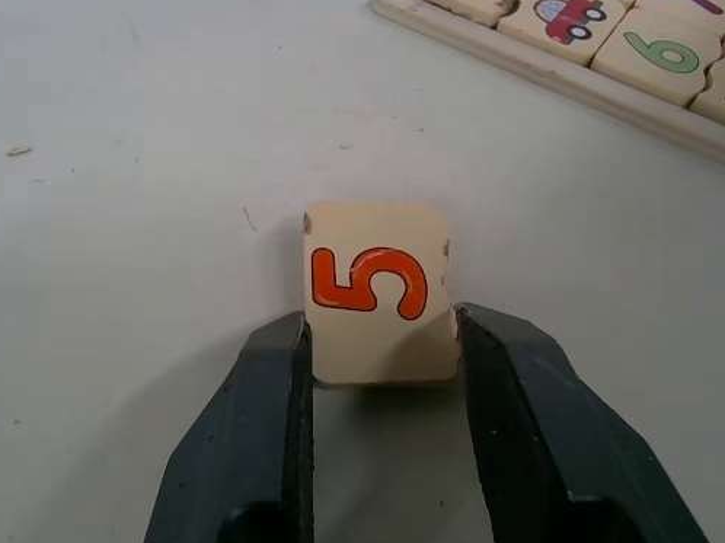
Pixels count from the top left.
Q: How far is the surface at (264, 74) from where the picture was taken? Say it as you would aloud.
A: fourteen centimetres
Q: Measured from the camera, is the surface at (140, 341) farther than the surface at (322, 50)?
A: no
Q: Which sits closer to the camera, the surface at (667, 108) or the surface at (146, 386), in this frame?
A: the surface at (146, 386)
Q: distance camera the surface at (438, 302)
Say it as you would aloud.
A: ten centimetres
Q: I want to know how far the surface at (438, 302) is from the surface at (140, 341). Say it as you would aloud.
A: five centimetres
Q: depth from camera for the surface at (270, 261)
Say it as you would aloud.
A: eleven centimetres
